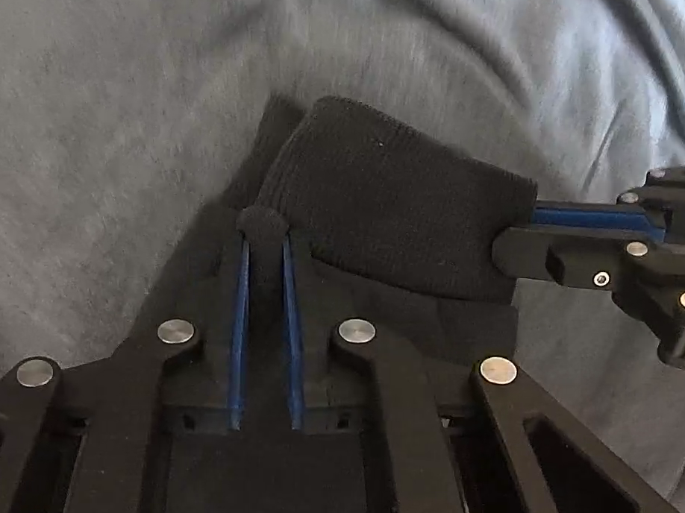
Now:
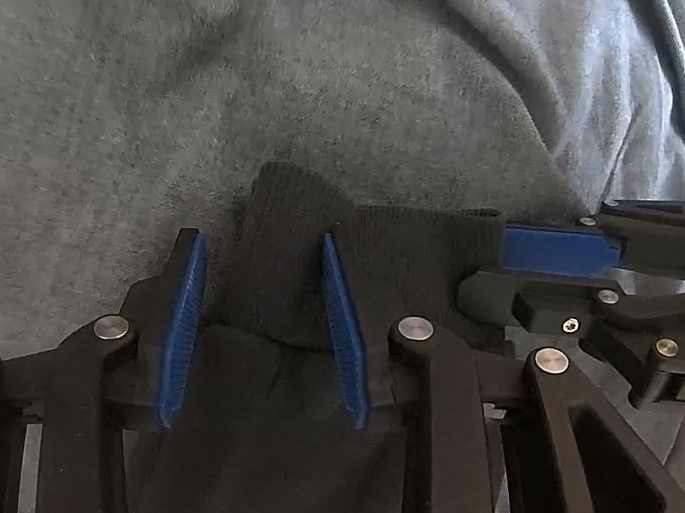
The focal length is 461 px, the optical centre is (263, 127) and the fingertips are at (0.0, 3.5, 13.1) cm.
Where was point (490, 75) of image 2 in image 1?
[465, 60]
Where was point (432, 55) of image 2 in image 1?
[415, 41]
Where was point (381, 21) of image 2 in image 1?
[373, 14]
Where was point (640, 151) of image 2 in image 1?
[626, 142]
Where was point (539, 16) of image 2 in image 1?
[513, 18]
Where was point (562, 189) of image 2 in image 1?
[543, 160]
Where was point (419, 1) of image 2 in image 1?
[405, 3]
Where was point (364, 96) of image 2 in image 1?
[359, 62]
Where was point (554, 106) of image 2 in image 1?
[525, 90]
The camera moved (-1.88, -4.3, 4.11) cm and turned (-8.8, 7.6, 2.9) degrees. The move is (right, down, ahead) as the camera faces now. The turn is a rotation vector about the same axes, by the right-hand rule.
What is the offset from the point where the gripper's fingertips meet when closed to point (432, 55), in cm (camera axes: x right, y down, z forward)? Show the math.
Match in image 1: (415, 41)
Lens distortion: small
With the camera's turn undone = (415, 41) rotated by (8.8, -7.6, -2.9) degrees = (348, -37)
Shift in y = -37 - 55 = -92 px
Pixels from centre = -37 - 127 = -164 px
Depth = (focal length × move down - pixels from centre × move ahead) / shift = (461 × (-4.3) - (-164) × 4.11) / (-92) = (-1982.3 - (-674.04)) / (-92) = -1308.26 / (-92) = 14.2 cm
Right of the camera ≈ 5.5 cm
Down from the camera ≈ -2.4 cm
From the fingertips = (right, down, depth) - fingertips = (5.5, -2.4, 14.2) - (0.0, 3.5, 13.1) = (5.5, -5.9, 1.1) cm
If I closed now, would that point be between the fingertips? no
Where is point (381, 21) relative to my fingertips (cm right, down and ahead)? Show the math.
Match in image 1: (373, 14)
Lens distortion: small
With the camera's turn undone = (373, 14) rotated by (8.8, -7.6, -2.9) degrees = (306, -65)
Shift in y = -65 - 21 = -86 px
Pixels from centre = -65 - 127 = -192 px
Depth = (focal length × move down - pixels from centre × move ahead) / shift = (461 × (-4.3) - (-192) × 4.11) / (-86) = (-1982.3 - (-789.12)) / (-86) = -1193.18 / (-86) = 13.9 cm
Right of the camera ≈ 3.7 cm
Down from the camera ≈ -3.3 cm
From the fingertips = (right, down, depth) - fingertips = (3.7, -3.3, 13.9) - (0.0, 3.5, 13.1) = (3.7, -6.8, 0.8) cm
If I closed now, would that point be between the fingertips? no
